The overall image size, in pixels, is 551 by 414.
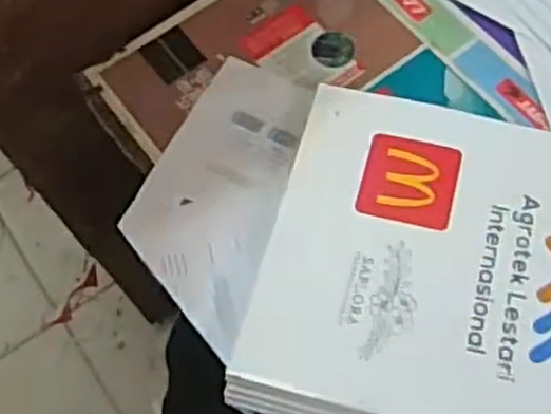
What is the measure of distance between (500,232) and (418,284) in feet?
0.220

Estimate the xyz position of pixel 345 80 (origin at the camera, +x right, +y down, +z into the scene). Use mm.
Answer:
(56, -100, 614)

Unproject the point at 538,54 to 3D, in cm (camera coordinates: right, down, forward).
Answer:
(20.7, -12.0, 60.0)

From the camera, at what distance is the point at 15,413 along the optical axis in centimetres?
124.9

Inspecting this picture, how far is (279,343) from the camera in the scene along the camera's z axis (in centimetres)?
48.3

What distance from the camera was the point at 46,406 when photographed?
125.1 cm

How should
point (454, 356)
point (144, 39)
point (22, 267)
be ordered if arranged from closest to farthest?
point (454, 356) < point (144, 39) < point (22, 267)

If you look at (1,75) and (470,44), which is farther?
(1,75)

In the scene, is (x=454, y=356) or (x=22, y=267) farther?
(x=22, y=267)

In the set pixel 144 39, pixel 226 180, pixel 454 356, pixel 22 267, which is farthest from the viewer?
pixel 22 267

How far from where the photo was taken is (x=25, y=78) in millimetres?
710

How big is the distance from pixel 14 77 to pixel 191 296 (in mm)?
290

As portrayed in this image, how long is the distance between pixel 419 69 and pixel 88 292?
33.90 inches

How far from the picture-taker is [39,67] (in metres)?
0.711

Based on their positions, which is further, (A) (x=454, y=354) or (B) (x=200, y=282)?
(B) (x=200, y=282)

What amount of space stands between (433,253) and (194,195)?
0.181 meters

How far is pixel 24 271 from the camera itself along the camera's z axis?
4.410 ft

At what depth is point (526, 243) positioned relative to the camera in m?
0.505

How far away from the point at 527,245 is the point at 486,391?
3.92 inches

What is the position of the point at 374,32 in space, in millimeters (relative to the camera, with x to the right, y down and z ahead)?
(81, -143, 631)

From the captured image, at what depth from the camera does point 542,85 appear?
595mm

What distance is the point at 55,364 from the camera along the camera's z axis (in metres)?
1.277

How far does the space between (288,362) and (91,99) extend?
275 millimetres
